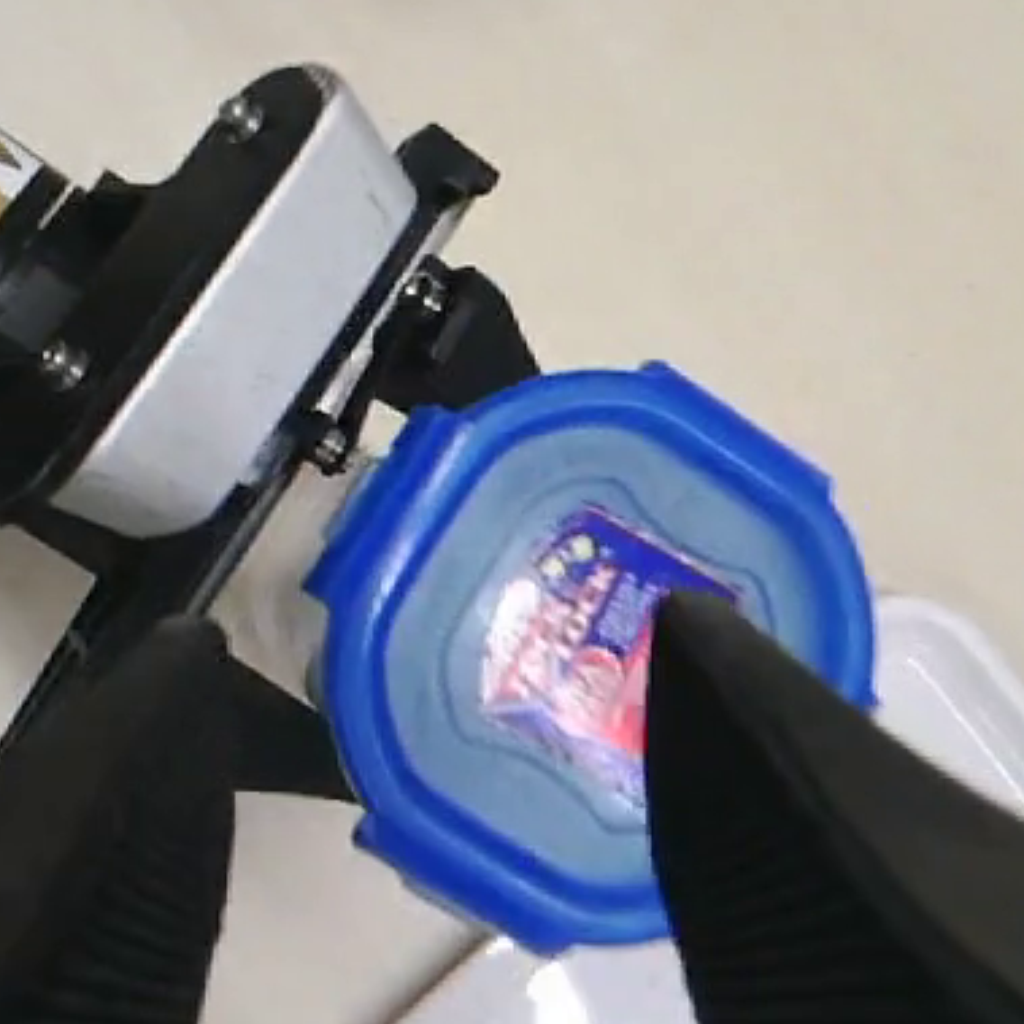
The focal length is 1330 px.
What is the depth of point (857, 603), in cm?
21.7
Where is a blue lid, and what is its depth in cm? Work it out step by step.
Location: (493, 568)
Edges: (408, 876), (744, 419)
Size in pixels = sqrt((744 - 408)**2 + (876 - 419)**2) = 567 px
True size ~ 8.9 cm
Distance = focal length * true size / size in pixels = 1330 * 8.9 / 567 = 20.9 cm
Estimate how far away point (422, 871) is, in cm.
19.3
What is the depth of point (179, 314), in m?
0.186
